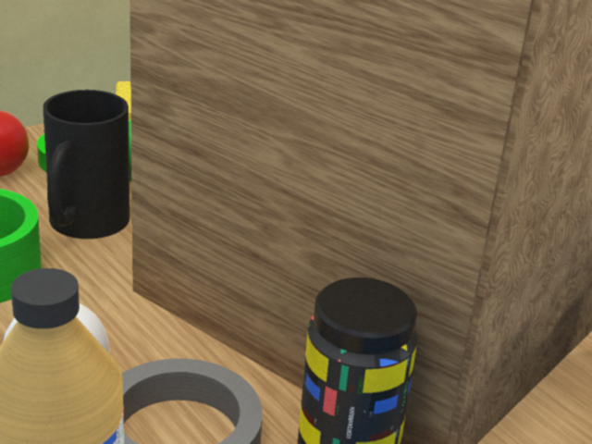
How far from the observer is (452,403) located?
0.629 meters

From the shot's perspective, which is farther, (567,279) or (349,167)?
(567,279)

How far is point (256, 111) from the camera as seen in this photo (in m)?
0.646

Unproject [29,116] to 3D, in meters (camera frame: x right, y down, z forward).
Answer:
(-0.298, -0.118, 1.172)

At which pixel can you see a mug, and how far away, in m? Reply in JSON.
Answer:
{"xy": [87, 163], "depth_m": 0.823}

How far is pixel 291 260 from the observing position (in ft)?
2.212

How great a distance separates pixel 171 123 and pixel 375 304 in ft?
0.665

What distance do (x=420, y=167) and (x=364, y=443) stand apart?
161 mm

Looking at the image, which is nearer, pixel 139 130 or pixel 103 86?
pixel 139 130

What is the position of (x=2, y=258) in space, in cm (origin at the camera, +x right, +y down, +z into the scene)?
(-21.2, 2.6, 75.8)

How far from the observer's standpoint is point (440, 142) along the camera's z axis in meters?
0.565

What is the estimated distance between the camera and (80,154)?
81.9 centimetres

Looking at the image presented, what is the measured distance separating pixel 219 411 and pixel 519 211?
0.242m

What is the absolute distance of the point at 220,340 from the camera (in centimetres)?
75.3

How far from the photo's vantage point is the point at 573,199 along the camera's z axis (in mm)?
649

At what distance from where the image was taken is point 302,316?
68.7cm

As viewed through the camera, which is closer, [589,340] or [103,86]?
[589,340]

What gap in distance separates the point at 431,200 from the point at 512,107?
3.03 inches
